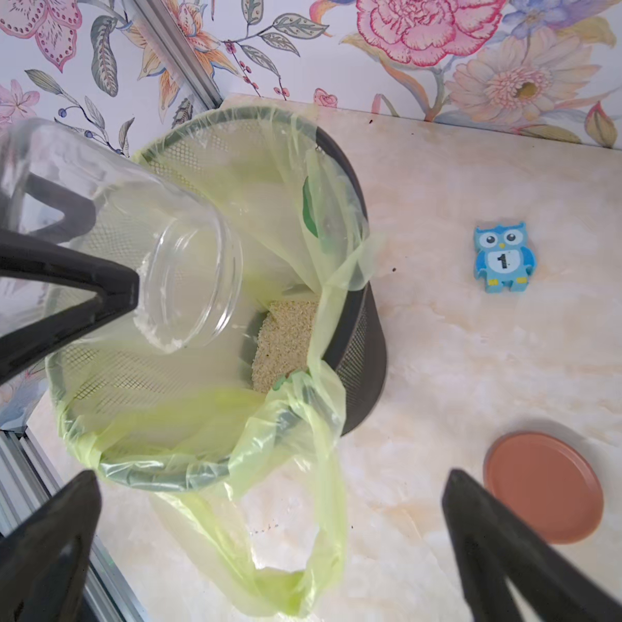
The left-right offset of the moldy rice at (282, 344) with respect to the end effector is 12 mm to the right.
The left-right offset of the blue owl block at (504, 258) with respect to the end effector is 247 mm to the right.
Moving straight along its axis, the tool tip reaches the level of the blue owl block at (504, 258) after 288 mm.
The camera is separated from the moldy rice at (282, 344) by 426 mm.
